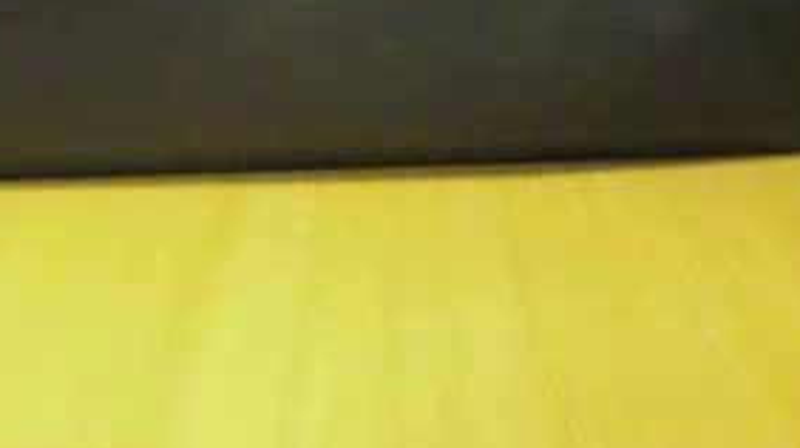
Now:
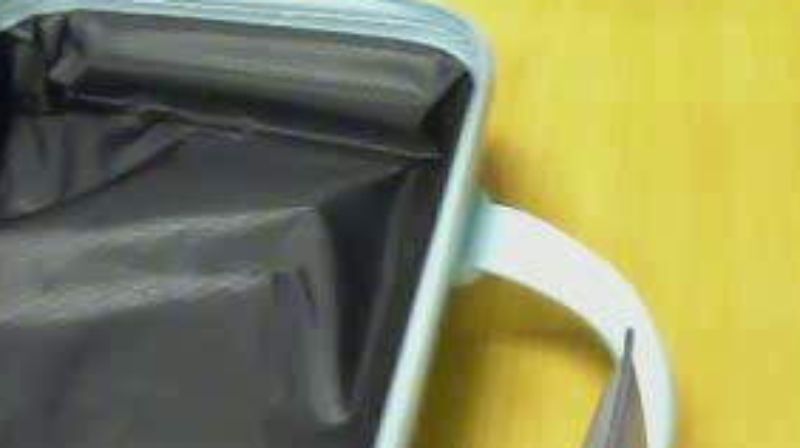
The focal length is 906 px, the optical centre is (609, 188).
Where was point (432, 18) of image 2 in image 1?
out of view
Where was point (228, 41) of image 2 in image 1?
out of view
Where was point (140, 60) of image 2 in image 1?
out of view
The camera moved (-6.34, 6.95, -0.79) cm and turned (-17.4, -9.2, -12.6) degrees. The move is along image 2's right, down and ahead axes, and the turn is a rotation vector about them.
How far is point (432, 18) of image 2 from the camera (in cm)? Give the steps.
In image 1: out of view, so can't triangulate
Depth by eye ≈ 31.3 cm
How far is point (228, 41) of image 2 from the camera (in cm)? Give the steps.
In image 1: out of view, so can't triangulate
Depth by eye ≈ 31.7 cm
